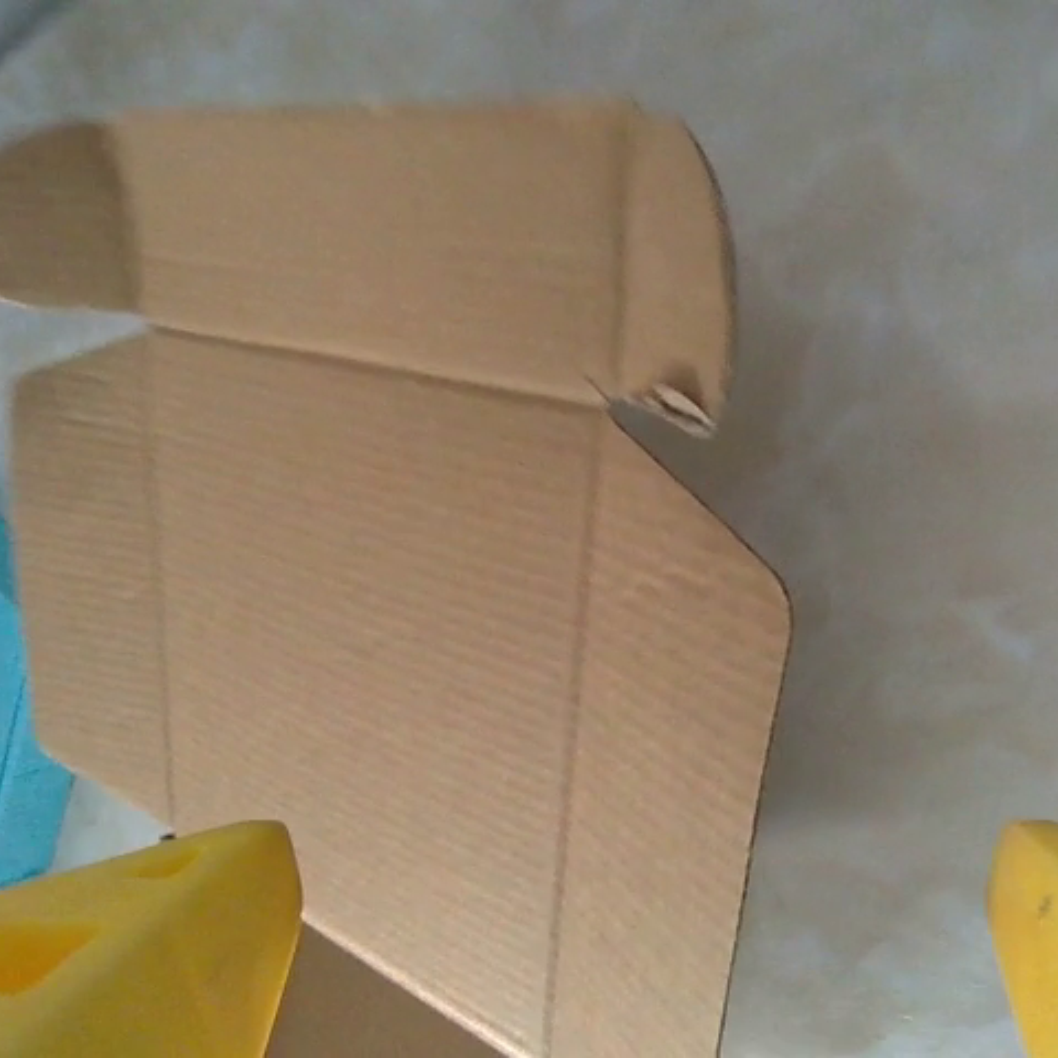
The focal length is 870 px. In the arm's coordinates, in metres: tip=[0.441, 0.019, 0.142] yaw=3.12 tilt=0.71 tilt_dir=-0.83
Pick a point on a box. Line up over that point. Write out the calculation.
Box: at (366, 589)
Spot straight below the gripper: (916, 708)
Error right in the image ≈ -0.103 m
Error up in the image ≈ 0.029 m
Image right, in the arm's axes = (cos(yaw), sin(yaw)) = (cos(3.12), sin(3.12)) = (-1.000, 0.022)
Image up, in the arm's axes = (-sin(yaw), cos(yaw)) = (-0.022, -1.000)
Move = error right × image right + error up × image up = -0.103 × (-1.000, 0.022) + 0.029 × (-0.022, -1.000) = (0.102, -0.031) m
Target = tip + move = (0.441, 0.019) + (0.102, -0.031) = (0.543, -0.012) m
Distance to move = √(0.102² + (-0.031)²) = 0.107 m
Lined up before the move (within 0.02 m)? 0.107 ≥ 0.02, so no
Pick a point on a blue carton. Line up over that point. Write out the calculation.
Blue carton: at (1, 792)
Spot straight below the gripper: (916, 708)
Error right in the image ≈ -0.366 m
Error up in the image ≈ -0.059 m
Image right, in the arm's axes = (cos(yaw), sin(yaw)) = (cos(3.12), sin(3.12)) = (-1.000, 0.022)
Image up, in the arm's axes = (-sin(yaw), cos(yaw)) = (-0.022, -1.000)
Move = error right × image right + error up × image up = -0.366 × (-1.000, 0.022) + (-0.059) × (-0.022, -1.000) = (0.367, 0.051) m
Target = tip + move = (0.441, 0.019) + (0.367, 0.051) = (0.808, 0.070) m
Distance to move = √(0.367² + 0.051²) = 0.371 m
Lined up before the move (within 0.02 m)? 0.371 ≥ 0.02, so no
